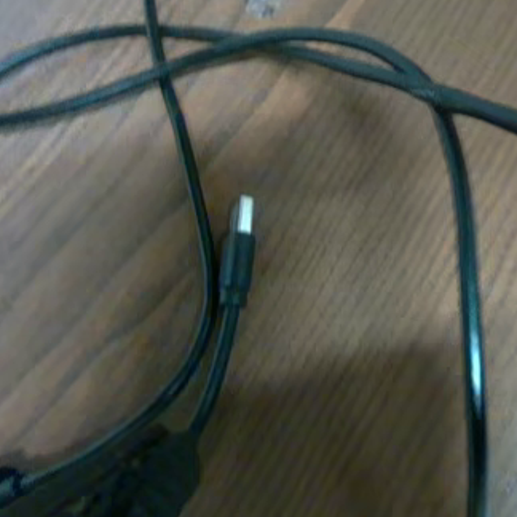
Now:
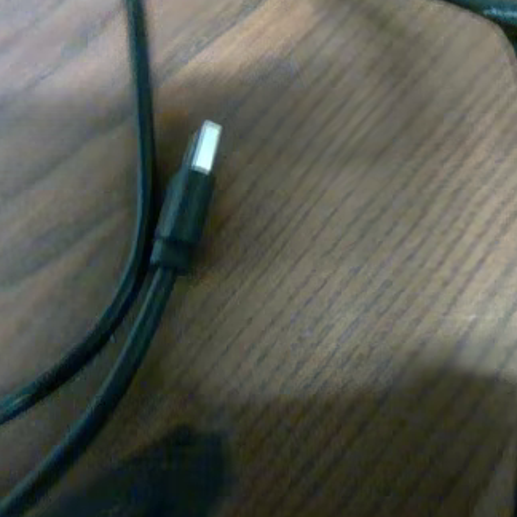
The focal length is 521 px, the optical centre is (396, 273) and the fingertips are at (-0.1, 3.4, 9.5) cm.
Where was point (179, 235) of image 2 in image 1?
[236, 282]
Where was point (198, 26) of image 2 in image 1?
[225, 120]
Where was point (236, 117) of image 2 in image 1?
[263, 183]
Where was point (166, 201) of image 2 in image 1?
[223, 259]
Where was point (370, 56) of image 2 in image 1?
[349, 125]
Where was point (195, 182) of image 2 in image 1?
[241, 242]
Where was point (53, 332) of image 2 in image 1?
[159, 365]
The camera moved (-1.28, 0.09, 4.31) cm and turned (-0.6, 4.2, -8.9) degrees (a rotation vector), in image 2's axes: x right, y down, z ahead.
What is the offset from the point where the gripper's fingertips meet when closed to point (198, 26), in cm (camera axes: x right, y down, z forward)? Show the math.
In image 1: (225, 120)
Lens distortion: small
With the camera's turn undone = (225, 120) rotated by (0.6, -4.2, 8.9) degrees = (208, 82)
Disparity in y = 82 - 26 = 56 px
Pixels from centre = 82 - 273 = -191 px
Depth = (focal length · move down - pixels from centre · move ahead) / disparity = (521 · 0.09 - (-191) · 4.31) / 56 = (46.89 - (-823.21)) / 56 = 870.1 / 56 = 15.5 cm
Right of the camera = (x - centre x) · depth / focal length = (198 - 396) · 15.5 / 521 = -5.9 cm
Down from the camera = (y - centre y) · depth / focal length = (26 - 273) · 15.5 / 521 = -7.3 cm
From the fingertips = (right, down, depth) - fingertips = (-5.9, -7.3, 15.5) - (-0.1, 3.4, 9.5) = (-5.8, -10.7, 6.0) cm
Would the fingertips close on that exact spot? no
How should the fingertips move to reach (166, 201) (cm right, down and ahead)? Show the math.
In image 1: (223, 259)
Lens distortion: small
With the camera's turn undone = (223, 259) rotated by (0.6, -4.2, 8.9) degrees = (184, 223)
Disparity in y = 223 - 201 = 22 px
Pixels from centre = 223 - 273 = -50 px
Depth = (focal length · move down - pixels from centre · move ahead) / disparity = (521 · 0.09 - (-50) · 4.31) / 22 = (46.89 - (-215.5)) / 22 = 262.39 / 22 = 11.9 cm
Right of the camera = (x - centre x) · depth / focal length = (166 - 396) · 11.9 / 521 = -5.3 cm
Down from the camera = (y - centre y) · depth / focal length = (201 - 273) · 11.9 / 521 = -1.6 cm
From the fingertips = (right, down, depth) - fingertips = (-5.3, -1.6, 11.9) - (-0.1, 3.4, 9.5) = (-5.2, -5.0, 2.4) cm
Would the fingertips close on that exact spot? no
